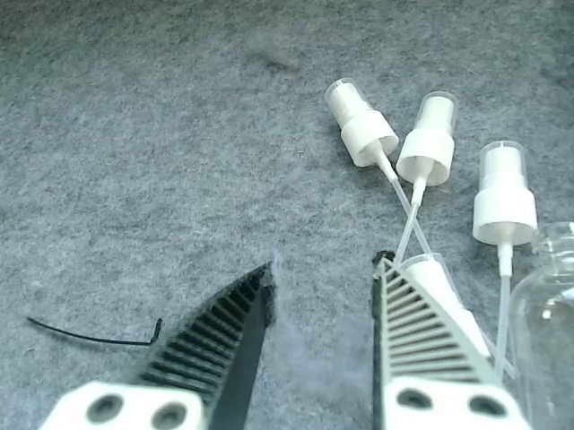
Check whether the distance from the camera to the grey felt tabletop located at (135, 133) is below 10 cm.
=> No
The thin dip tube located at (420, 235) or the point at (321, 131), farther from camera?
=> That's the point at (321, 131).
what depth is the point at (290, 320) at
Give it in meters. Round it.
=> Looks like 0.17 m.
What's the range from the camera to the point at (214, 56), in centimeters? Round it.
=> About 26 cm.
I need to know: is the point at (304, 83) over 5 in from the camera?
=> Yes
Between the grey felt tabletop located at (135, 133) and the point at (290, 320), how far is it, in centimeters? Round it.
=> Around 15 cm, point to point.
